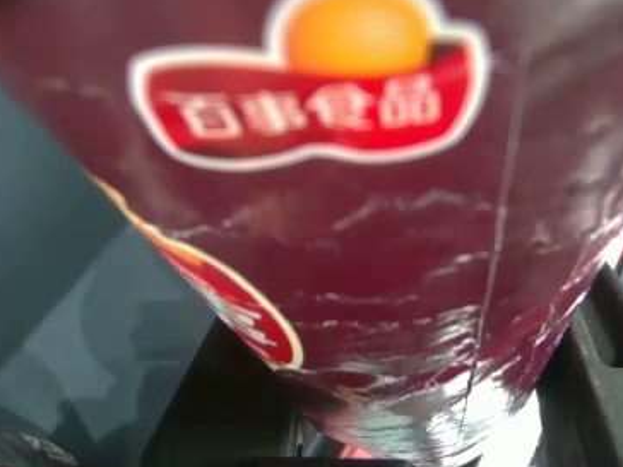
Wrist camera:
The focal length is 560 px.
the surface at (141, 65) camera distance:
3.7 cm
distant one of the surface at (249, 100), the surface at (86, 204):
the surface at (86, 204)
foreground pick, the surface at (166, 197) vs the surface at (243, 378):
the surface at (166, 197)
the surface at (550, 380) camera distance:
8.6 cm
